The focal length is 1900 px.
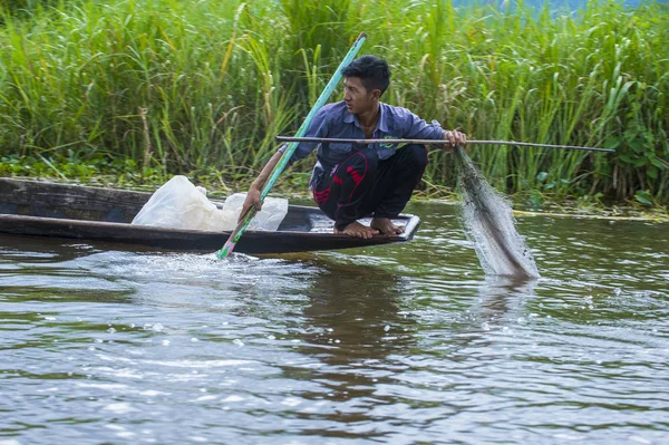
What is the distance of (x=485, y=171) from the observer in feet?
49.8

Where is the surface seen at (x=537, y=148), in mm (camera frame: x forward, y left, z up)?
(15328, -1640, 593)

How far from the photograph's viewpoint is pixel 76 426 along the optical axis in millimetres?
5105

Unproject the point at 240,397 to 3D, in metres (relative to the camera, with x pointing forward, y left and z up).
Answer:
(5.62, 0.28, -0.52)

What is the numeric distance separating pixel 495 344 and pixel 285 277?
2.39m

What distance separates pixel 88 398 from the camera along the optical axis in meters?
5.50

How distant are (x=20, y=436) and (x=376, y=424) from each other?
3.27 ft

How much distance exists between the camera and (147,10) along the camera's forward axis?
16.2 meters

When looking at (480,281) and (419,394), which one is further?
(480,281)

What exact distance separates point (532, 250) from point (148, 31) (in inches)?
217

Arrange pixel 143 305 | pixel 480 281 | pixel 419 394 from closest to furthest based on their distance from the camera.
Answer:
1. pixel 419 394
2. pixel 143 305
3. pixel 480 281

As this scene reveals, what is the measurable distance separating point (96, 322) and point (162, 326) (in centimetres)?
25

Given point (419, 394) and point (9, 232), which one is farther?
point (9, 232)

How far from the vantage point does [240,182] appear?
15305 mm

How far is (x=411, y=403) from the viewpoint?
5656 millimetres

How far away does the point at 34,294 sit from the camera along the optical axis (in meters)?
7.89

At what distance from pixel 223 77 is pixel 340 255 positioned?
16.7ft

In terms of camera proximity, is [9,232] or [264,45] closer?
[9,232]

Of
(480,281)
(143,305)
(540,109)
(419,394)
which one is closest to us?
(419,394)

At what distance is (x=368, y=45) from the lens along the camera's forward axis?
15.9 meters

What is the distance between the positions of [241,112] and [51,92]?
1.57m

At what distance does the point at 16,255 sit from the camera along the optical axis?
954 cm

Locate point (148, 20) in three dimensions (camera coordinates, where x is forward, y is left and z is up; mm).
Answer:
(15898, 1552, 1687)
